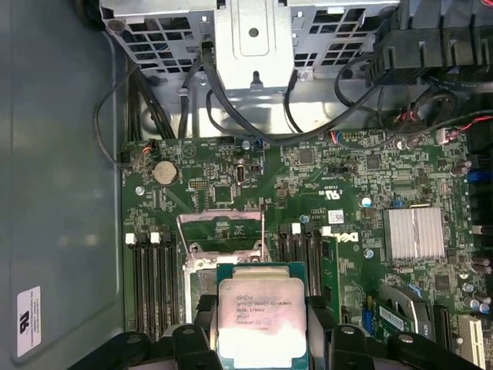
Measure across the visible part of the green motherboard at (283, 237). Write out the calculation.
Actual size: about 29.3 cm
Edge pixels: (124, 237), (472, 238)
Size in the image = sqrt((472 - 124)^2 + (238 - 237)^2) = 348 px
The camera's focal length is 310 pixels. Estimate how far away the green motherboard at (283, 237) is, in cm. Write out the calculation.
Depth = focal length * actual size / size in the image = 310 * 29.3 / 348 = 26.1 cm
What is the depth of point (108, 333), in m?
0.23
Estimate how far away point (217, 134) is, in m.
0.28
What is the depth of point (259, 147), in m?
0.26
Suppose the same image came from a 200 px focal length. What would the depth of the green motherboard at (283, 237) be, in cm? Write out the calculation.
Depth = focal length * actual size / size in the image = 200 * 29.3 / 348 = 16.8 cm
